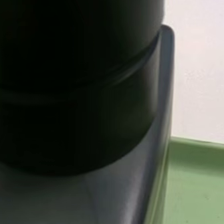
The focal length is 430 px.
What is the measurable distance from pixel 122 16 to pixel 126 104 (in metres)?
0.01

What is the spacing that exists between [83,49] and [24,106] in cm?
1.1

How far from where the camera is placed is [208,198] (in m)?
0.18

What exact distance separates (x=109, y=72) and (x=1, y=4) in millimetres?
15

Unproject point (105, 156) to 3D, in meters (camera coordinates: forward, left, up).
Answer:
(0.064, 0.001, -0.007)

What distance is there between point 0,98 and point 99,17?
0.054ft

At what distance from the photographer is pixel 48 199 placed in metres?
0.06

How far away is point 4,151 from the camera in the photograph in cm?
6.3

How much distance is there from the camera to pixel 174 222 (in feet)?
0.56

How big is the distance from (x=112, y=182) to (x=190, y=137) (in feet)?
0.48

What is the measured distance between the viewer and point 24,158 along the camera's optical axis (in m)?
0.06

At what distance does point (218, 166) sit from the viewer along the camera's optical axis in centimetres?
18.5

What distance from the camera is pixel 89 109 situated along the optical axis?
0.182ft

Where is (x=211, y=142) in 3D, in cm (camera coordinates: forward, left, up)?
(18.6, -4.3, -1.3)

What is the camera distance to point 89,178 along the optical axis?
0.210 feet

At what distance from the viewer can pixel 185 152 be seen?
18.8 centimetres

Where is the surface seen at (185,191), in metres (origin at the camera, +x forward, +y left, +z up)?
(0.181, -0.031, -0.034)
